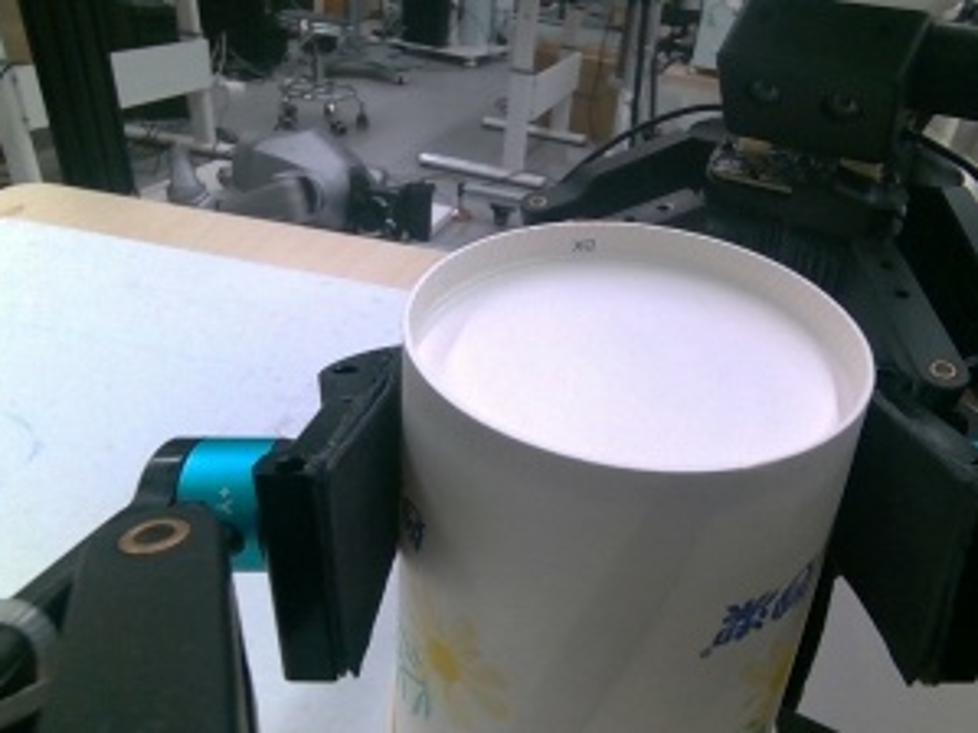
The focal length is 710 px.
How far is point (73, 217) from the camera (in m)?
0.541
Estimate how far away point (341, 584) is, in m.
0.076
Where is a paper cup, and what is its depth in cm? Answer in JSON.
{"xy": [642, 374], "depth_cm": 8.6}
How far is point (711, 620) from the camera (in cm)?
7.8
